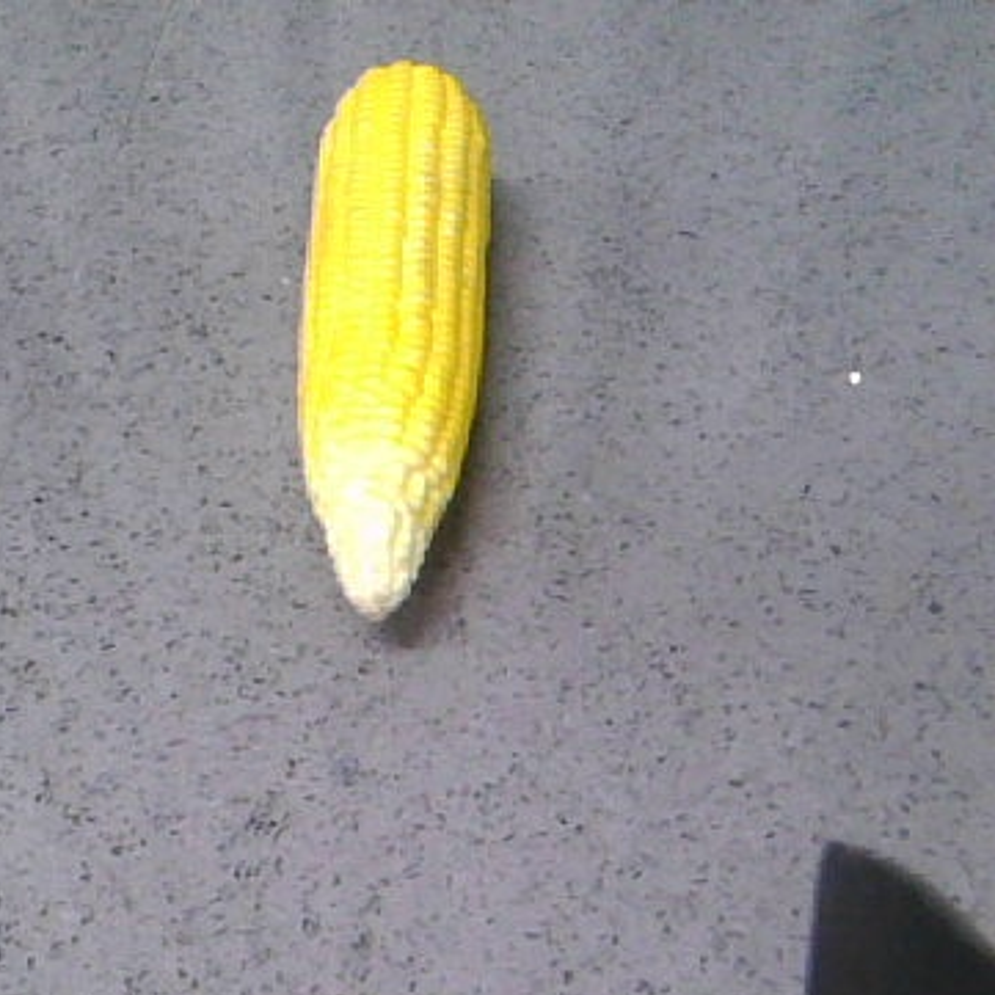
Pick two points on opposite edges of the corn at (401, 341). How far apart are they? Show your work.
Real size: about 4.5 cm
Edge pixels: (300, 335), (479, 347)
Size in the image = sqrt((479 - 300)^2 + (347 - 335)^2) = 179 px
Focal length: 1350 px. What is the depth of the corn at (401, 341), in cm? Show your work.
Distance = focal length * real size / size in the image = 1350 * 4.5 / 179 = 33.9 cm
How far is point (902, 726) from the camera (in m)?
0.307
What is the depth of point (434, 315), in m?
0.335
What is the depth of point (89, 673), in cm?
32.0
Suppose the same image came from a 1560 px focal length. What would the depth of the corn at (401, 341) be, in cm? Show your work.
Distance = focal length * real size / size in the image = 1560 * 4.5 / 179 = 39.2 cm
